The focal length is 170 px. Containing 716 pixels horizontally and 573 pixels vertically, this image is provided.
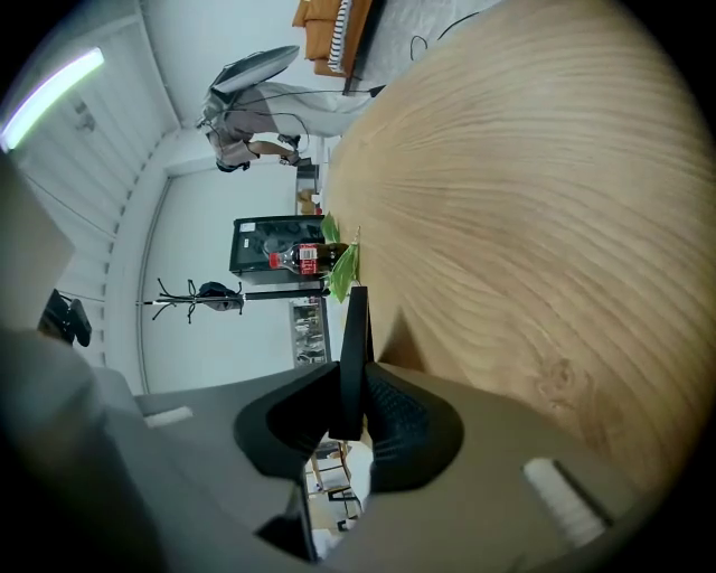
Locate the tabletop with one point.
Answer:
(537,224)

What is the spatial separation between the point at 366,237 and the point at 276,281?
4.003 ft

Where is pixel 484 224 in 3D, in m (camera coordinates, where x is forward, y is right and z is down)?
(0.067, 0.063, -0.029)

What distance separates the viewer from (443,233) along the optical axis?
0.10m

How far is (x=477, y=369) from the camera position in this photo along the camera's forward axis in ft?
0.24

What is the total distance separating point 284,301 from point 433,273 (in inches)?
63.35

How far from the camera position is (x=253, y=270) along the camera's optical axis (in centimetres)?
99.5

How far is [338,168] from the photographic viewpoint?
0.42m

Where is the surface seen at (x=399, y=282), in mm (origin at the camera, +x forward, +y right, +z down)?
(156, 43, -1)

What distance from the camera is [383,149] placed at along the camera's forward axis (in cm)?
15.9

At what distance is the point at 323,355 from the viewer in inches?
65.28

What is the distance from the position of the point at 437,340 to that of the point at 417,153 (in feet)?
0.46

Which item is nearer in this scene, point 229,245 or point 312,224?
point 312,224

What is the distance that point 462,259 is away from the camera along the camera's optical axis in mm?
84

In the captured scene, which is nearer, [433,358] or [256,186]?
[433,358]

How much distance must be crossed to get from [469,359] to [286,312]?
5.319 feet

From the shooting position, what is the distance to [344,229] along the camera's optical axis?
382 millimetres

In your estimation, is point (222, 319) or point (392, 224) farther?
point (222, 319)
